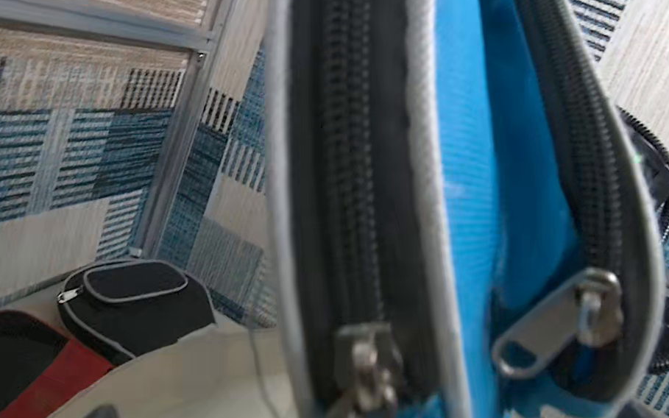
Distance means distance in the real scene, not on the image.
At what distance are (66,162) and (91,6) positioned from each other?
0.675ft

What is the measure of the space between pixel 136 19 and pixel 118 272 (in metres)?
0.337

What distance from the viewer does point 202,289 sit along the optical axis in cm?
80.4

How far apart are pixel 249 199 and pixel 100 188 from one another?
22.3 centimetres

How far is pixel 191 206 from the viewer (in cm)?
89.3

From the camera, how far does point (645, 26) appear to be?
60.8cm

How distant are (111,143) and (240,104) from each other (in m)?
0.199

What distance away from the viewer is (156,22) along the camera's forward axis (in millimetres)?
692

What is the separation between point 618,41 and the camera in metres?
0.623

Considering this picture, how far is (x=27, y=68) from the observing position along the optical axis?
0.579m

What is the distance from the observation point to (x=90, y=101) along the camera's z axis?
0.681 metres

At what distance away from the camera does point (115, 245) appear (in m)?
0.873

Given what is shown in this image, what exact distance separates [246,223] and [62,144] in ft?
0.980

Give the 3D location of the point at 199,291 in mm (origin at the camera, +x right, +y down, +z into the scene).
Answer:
(-204, 113, 798)

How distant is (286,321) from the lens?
0.262 ft

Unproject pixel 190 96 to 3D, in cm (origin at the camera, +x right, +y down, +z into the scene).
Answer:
(-24.0, -18.1, 83.8)

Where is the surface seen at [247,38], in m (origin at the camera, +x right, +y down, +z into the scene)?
(-0.141, -0.264, 0.796)
